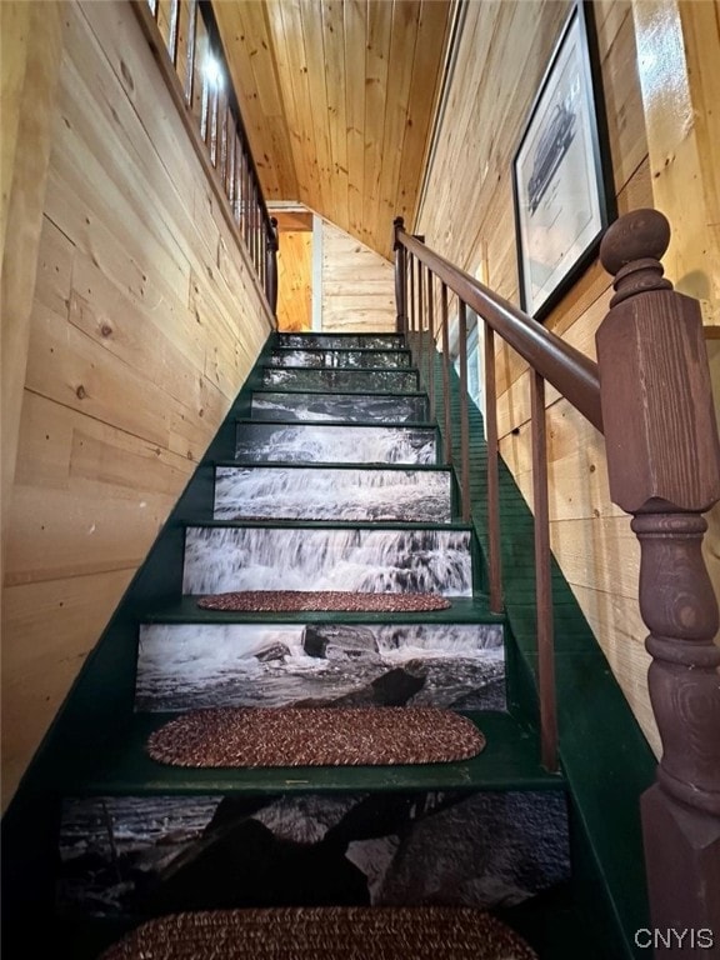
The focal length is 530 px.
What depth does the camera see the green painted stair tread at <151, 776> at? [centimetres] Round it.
Approximately 90 centimetres.

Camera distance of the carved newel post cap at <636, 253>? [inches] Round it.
Approximately 26 inches.

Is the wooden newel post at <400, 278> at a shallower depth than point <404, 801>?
No.

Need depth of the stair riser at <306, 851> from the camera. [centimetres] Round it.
Approximately 89 centimetres.

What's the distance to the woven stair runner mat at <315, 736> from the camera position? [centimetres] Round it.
Approximately 102 centimetres.

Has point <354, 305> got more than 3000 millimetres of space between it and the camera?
Yes.

